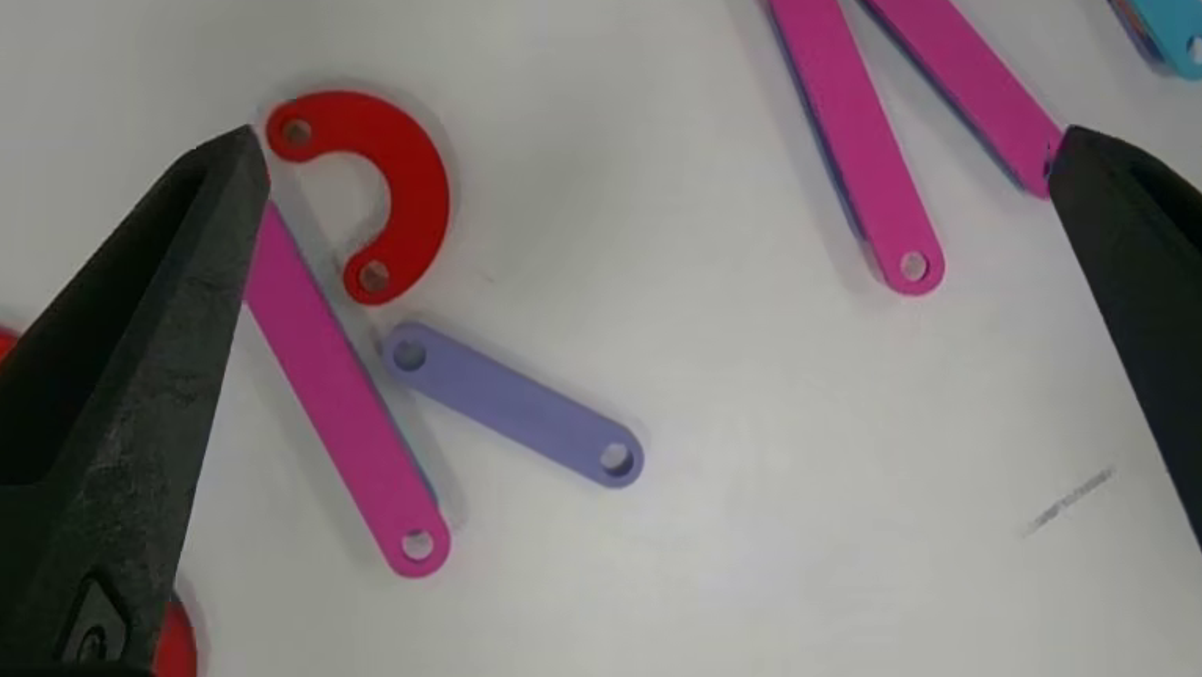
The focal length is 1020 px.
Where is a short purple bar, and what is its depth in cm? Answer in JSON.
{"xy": [510, 404], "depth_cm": 31.1}
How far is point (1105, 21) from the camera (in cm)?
33.6
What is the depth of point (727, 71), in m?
0.327
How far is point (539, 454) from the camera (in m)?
0.315
